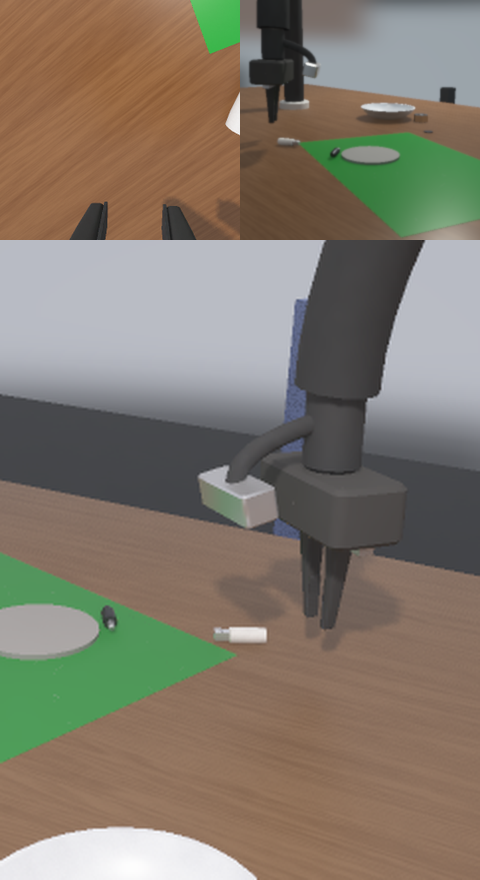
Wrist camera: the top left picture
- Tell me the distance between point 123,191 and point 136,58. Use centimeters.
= 6
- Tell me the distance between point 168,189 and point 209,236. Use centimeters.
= 3
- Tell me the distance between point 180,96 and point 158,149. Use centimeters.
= 3
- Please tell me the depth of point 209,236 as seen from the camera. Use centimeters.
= 15
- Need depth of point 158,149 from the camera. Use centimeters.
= 14
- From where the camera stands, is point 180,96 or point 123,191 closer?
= point 180,96
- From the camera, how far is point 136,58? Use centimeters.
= 12
